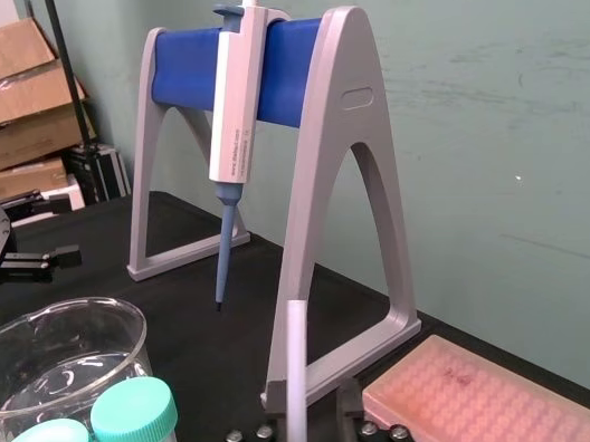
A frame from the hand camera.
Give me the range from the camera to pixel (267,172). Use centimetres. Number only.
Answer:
100.6
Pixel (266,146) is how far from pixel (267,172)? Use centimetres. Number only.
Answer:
6.0
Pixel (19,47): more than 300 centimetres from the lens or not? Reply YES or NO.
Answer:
NO.
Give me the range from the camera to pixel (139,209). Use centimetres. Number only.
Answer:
49.8
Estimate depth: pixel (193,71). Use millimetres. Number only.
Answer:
401
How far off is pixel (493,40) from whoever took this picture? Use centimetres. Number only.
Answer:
56.9
